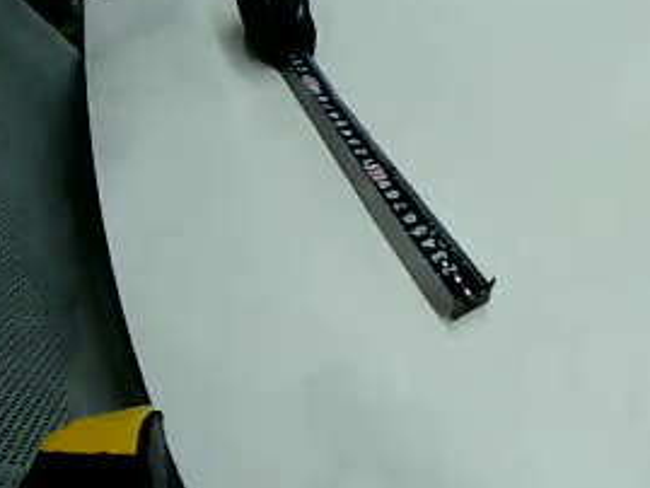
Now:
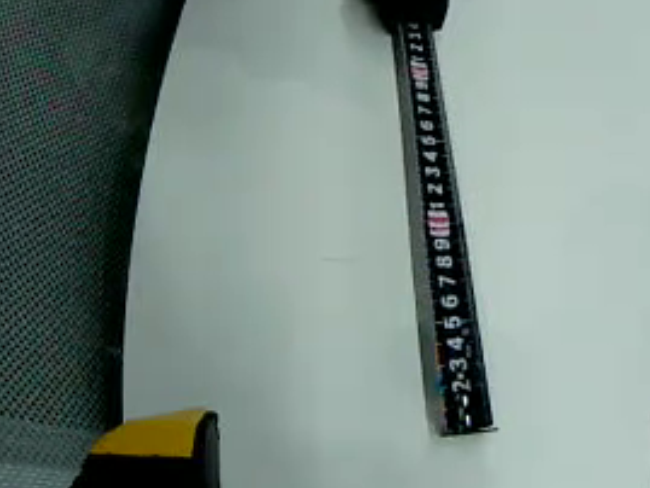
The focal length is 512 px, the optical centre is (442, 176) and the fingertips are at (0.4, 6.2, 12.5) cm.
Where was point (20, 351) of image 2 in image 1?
[27, 396]
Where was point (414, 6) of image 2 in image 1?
[287, 42]
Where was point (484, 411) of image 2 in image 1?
[476, 277]
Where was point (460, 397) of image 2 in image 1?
[452, 278]
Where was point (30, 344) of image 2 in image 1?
[34, 386]
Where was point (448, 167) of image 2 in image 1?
[365, 138]
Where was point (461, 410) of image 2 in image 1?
[459, 286]
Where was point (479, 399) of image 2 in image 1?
[468, 272]
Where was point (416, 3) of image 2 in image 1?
[289, 40]
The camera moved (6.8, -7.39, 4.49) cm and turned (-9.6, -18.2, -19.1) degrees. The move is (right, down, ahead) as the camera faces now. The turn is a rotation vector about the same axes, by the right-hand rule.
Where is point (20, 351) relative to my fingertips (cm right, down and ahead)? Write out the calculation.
Same point in image 1: (27, 396)
Lens distortion: too large to triangulate
Estimated depth ≈ 17.6 cm
Right of the camera ≈ -20.7 cm
Down from the camera ≈ 8.6 cm
From the fingertips = (right, down, depth) - fingertips = (-20.7, 8.6, 17.6) - (0.4, 6.2, 12.5) = (-21.1, 2.4, 5.1) cm
Between the fingers? no
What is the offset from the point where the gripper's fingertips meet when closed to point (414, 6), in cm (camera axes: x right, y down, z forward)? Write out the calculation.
Same point in image 1: (287, 42)
Lens distortion: small
Corrected for the turn = (287, 42) rotated by (9.6, 18.2, 19.1) degrees = (515, -67)
Disparity in x = 515 - 414 = 101 px
Pixels from centre = 515 - 442 = 73 px
Depth = (focal length * move right - pixels from centre * move ahead) / disparity = (512 * 6.8 - 73 * 4.49) / 101 = (3481.6 - 327.77) / 101 = 3153.83 / 101 = 31.2 cm
Right of the camera ≈ -1.8 cm
Down from the camera ≈ -10.9 cm
From the fingertips = (right, down, depth) - fingertips = (-1.8, -10.9, 31.2) - (0.4, 6.2, 12.5) = (-2.2, -17.1, 18.7) cm
Between the fingers? no
